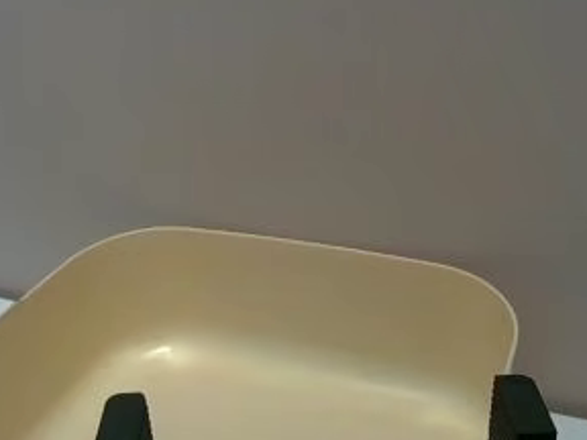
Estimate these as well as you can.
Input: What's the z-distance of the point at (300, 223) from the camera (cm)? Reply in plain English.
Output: Around 43.5 centimetres.
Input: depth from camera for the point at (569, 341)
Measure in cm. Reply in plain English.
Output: It's roughly 40.6 centimetres from the lens.
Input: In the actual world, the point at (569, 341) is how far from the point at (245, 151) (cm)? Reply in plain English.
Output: Close to 19.4 centimetres.
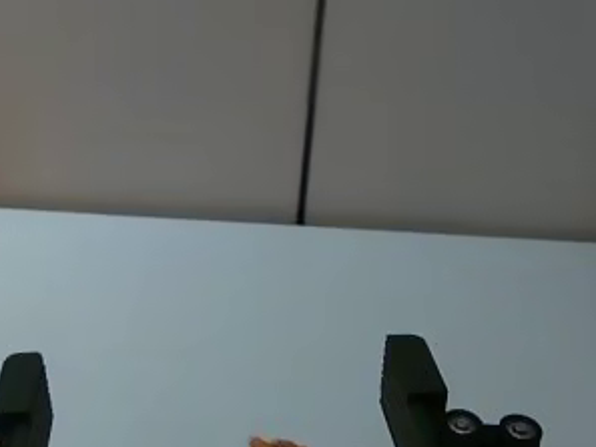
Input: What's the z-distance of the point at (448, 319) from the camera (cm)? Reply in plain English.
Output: Around 40.3 centimetres.
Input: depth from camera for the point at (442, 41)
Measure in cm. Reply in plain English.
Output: It's roughly 39.8 centimetres from the lens.
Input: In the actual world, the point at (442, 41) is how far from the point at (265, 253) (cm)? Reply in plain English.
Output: Close to 14.1 centimetres.
